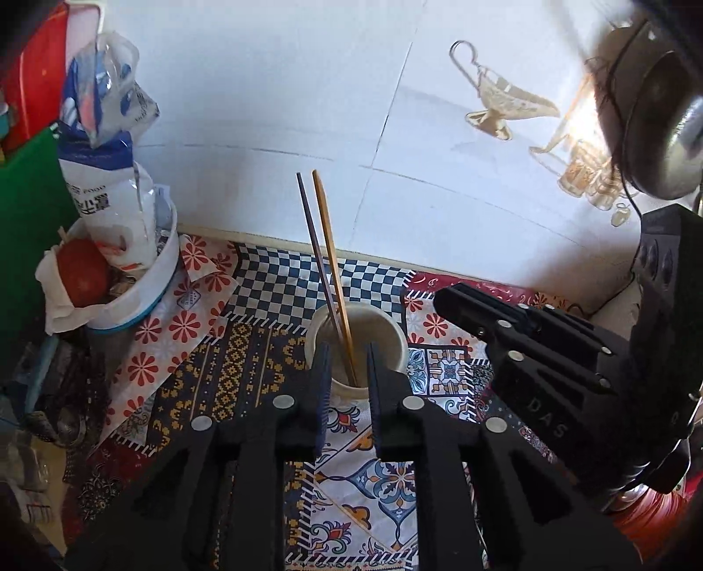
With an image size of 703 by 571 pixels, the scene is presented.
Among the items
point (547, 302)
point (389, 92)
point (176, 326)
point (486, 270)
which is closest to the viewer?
point (389, 92)

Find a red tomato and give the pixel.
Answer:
(81, 272)

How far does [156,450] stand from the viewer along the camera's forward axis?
0.19m

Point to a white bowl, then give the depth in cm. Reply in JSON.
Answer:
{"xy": [150, 281], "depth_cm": 21.5}

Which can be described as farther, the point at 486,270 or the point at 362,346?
the point at 486,270

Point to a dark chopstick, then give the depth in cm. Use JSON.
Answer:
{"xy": [314, 246], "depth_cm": 24.2}

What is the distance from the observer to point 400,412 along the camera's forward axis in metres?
0.07

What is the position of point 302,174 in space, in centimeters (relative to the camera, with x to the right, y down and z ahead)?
(-5.4, -11.8, 27.5)

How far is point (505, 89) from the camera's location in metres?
0.18

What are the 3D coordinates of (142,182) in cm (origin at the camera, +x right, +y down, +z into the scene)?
(-17.7, -8.5, 16.5)

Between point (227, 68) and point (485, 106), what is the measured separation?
9.84 inches

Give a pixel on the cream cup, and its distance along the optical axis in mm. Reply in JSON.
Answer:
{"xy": [395, 338], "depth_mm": 255}

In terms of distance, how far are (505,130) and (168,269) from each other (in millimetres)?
395

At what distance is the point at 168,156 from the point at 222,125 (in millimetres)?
84

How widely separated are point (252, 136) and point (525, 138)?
292 mm

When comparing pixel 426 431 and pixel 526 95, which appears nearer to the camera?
pixel 426 431

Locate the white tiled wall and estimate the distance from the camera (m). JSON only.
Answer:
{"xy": [273, 88], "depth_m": 0.195}

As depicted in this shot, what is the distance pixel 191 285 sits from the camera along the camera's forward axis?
11.90 inches

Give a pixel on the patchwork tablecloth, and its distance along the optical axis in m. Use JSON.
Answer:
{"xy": [246, 361], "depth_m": 0.288}

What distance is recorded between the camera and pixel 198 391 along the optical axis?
250 millimetres

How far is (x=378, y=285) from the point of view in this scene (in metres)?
0.39

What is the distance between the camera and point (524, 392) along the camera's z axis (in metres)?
0.09

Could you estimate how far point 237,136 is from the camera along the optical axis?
9.19 inches
